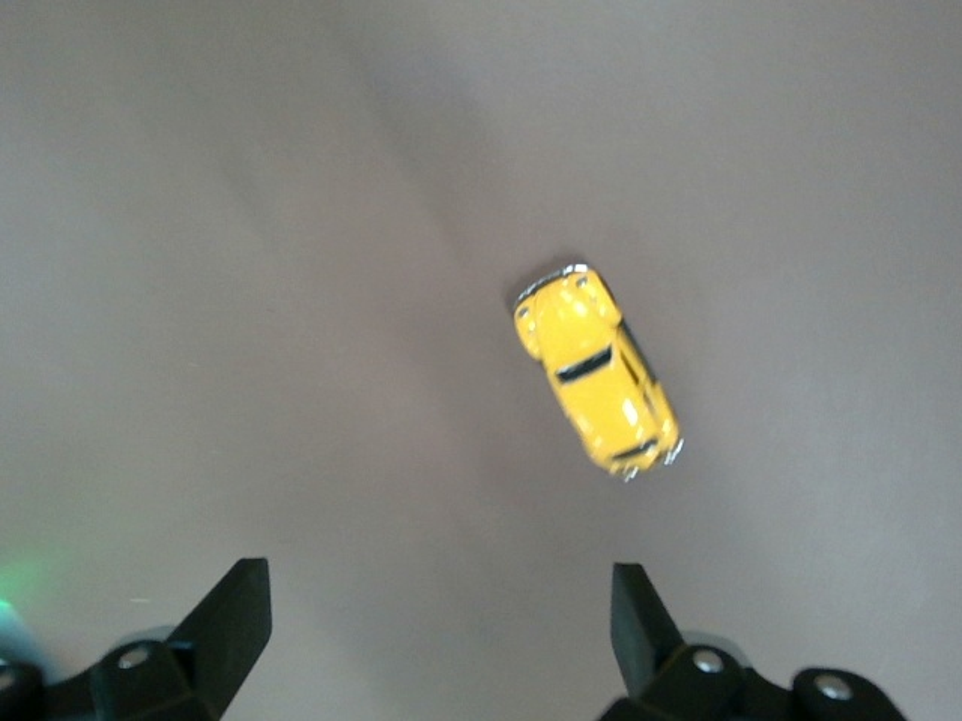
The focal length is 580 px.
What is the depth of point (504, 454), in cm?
32.5
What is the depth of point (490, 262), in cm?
29.1
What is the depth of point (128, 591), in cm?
40.9
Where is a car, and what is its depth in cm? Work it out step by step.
Pixel: (600, 392)
Edges: (544, 277), (648, 468)
Apparent size = √((648 − 544)² + (468 − 277)²) = 217 px
Physical size ≈ 10.8 cm
Depth = focal length × physical size ÷ apparent size = 580 × 10.8 ÷ 217 = 28.9 cm
